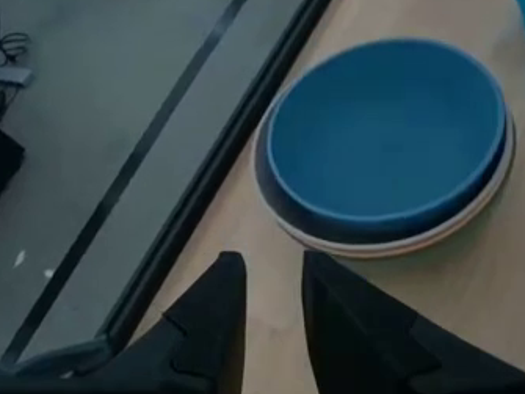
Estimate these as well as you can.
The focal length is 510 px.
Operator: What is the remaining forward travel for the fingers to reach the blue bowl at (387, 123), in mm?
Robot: 279 millimeters.
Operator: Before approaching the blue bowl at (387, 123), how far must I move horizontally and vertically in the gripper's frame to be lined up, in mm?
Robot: Right by 105 millimeters, then down by 28 millimeters.
